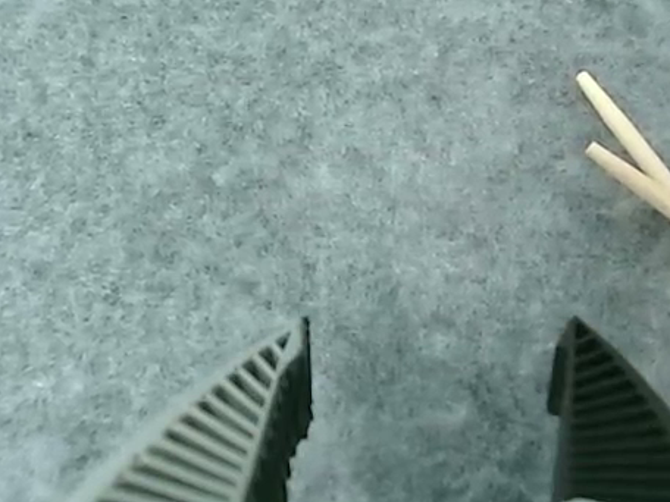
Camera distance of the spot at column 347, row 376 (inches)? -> ~6.0 in
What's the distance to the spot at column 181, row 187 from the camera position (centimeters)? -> ~16.4 cm
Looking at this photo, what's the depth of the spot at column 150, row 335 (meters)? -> ~0.158 m
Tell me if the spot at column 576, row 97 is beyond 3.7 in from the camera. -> Yep
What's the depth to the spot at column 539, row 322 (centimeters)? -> ~15.2 cm
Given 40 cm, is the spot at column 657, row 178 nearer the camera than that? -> Yep
